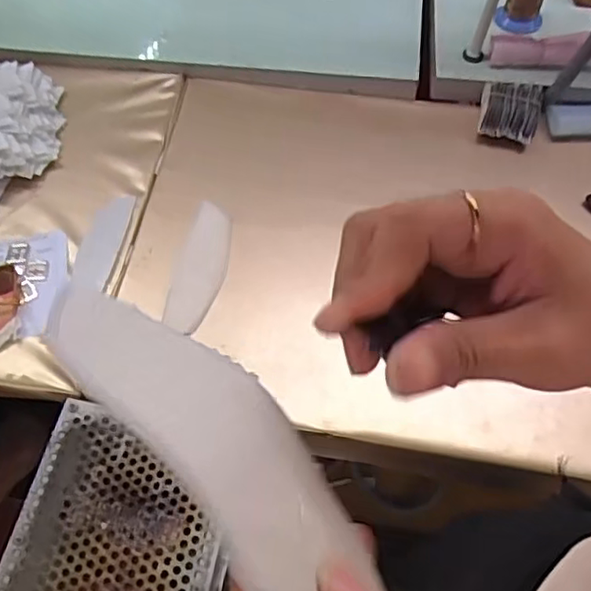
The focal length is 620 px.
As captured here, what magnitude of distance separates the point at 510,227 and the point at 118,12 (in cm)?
103.8

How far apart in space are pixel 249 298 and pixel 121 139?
0.316 m

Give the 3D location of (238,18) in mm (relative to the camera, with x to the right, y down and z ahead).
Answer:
(-94, -455, 1018)

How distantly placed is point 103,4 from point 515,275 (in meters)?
1.051

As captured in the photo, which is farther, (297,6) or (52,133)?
(297,6)

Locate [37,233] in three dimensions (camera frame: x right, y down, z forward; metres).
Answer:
(-0.328, -0.079, 0.766)

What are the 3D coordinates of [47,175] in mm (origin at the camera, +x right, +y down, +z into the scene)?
(-332, -161, 807)

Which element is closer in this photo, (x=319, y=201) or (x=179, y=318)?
(x=179, y=318)

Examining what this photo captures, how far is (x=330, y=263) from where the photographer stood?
0.753 m

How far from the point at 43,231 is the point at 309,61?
0.553 meters

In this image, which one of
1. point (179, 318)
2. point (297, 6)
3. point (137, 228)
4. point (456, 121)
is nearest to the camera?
point (179, 318)

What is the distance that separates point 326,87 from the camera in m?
0.907

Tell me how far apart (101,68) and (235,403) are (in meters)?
0.853

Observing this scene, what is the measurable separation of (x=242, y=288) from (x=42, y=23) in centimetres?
72.7

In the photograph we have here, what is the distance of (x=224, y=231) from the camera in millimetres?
745

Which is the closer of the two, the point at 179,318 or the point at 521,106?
the point at 179,318

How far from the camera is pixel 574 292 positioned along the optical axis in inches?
7.92

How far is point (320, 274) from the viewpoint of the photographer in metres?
0.744

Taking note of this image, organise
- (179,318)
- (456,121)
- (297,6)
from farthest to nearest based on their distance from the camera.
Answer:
(297,6) → (456,121) → (179,318)

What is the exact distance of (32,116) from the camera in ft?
2.716

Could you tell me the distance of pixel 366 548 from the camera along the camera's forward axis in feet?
0.677

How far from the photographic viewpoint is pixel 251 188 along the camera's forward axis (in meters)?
0.807

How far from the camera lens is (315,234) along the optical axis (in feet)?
2.550
